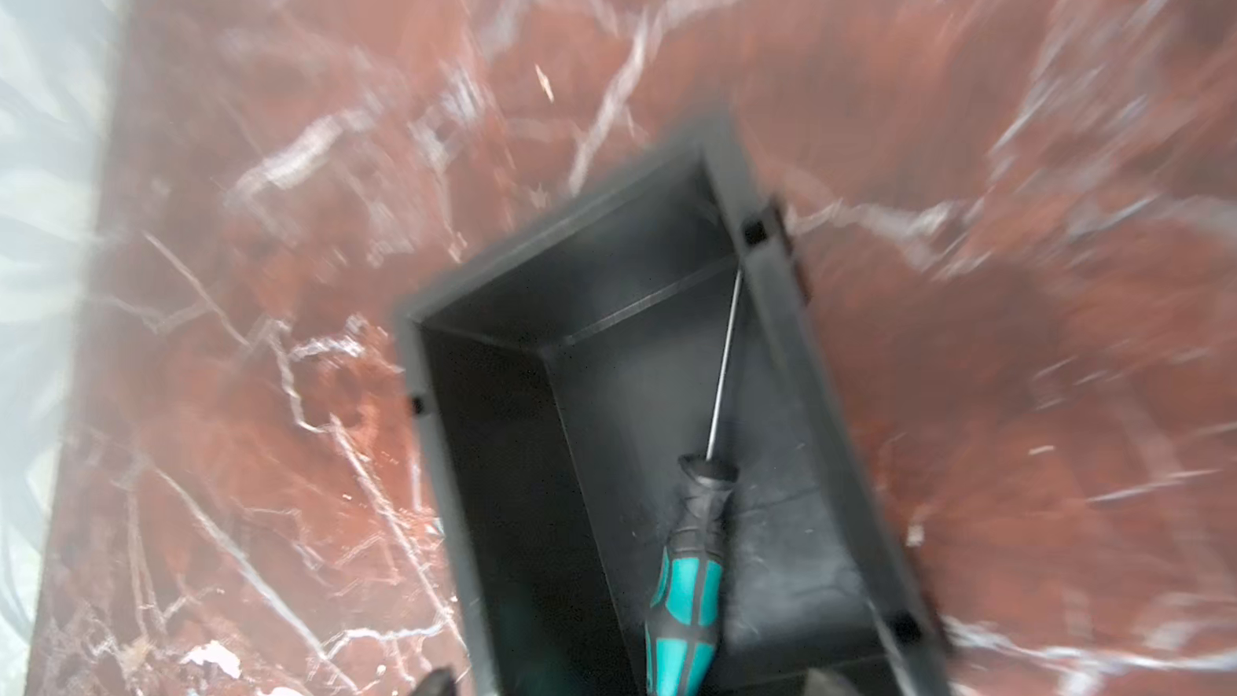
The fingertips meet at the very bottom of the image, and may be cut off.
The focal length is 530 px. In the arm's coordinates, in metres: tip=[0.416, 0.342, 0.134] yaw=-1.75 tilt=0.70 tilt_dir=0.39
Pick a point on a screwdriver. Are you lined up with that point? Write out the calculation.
Screwdriver: pixel (683, 629)
Where the gripper would land if it went straight down: (747, 567)
Offset right in the image ≈ -0.017 m
Offset up in the image ≈ -0.016 m
Image right, in the arm's axes = (cos(yaw), sin(yaw)) = (cos(-1.75), sin(-1.75)) = (-0.178, -0.984)
Image up, in the arm's axes = (-sin(yaw), cos(yaw)) = (0.984, -0.178)
Move = offset right × image right + offset up × image up = -0.017 × (-0.178, -0.984) + (-0.016) × (0.984, -0.178) = (-0.013, 0.020) m
New position = tip + move = (0.416, 0.342) + (-0.013, 0.020) = (0.403, 0.362) m
Length of the move = √((-0.013)² + 0.020²) = 0.024 m
Lined up (within 0.02 m)? 0.024 ≥ 0.02, so no
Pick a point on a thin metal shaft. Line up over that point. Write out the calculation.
Thin metal shaft: pixel (720, 399)
Where the gripper would land if it went straight down: (747, 567)
Offset right in the image ≈ -0.009 m
Offset up in the image ≈ 0.058 m
Image right, in the arm's axes = (cos(yaw), sin(yaw)) = (cos(-1.75), sin(-1.75)) = (-0.178, -0.984)
Image up, in the arm's axes = (-sin(yaw), cos(yaw)) = (0.984, -0.178)
Move = offset right × image right + offset up × image up = -0.009 × (-0.178, -0.984) + 0.058 × (0.984, -0.178) = (0.059, -0.001) m
New position = tip + move = (0.416, 0.342) + (0.059, -0.001) = (0.475, 0.341) m
Length of the move = √(0.059² + (-0.001)²) = 0.059 m
Lined up to begin with (within 0.02 m)? 0.059 ≥ 0.02, so no
